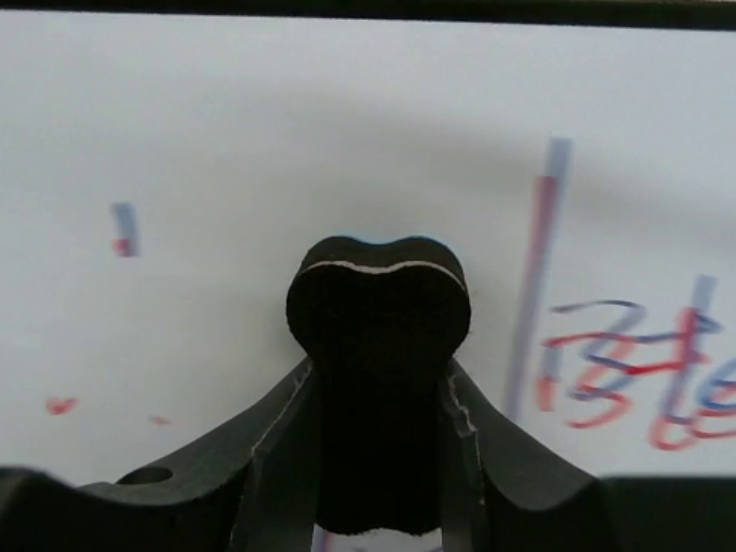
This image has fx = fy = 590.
Query: What is the distance between the spot at column 85, row 49 and the spot at column 308, row 501, measured point to point?
A: 18.4 cm
B: 4.5 cm
C: 7.2 cm
D: 11.5 cm
Result: D: 11.5 cm
Query: Distance of the spot at column 732, row 542 from the lens?
A: 3.0 cm
B: 8.6 cm
C: 14.5 cm
D: 5.1 cm
Result: A: 3.0 cm
Query: Depth of the spot at column 124, row 49 from the viewer?
A: 7.0 cm
B: 14.1 cm
Result: B: 14.1 cm
Query: Determine the distance from the spot at column 383, row 284 to the spot at column 290, row 225.
A: 1.2 cm
B: 0.7 cm
C: 3.5 cm
D: 2.0 cm
Result: C: 3.5 cm
Query: Work out how far the spot at column 308, row 501 is from the camera's viewpoint.
A: 12.5 cm
B: 7.2 cm
Result: A: 12.5 cm
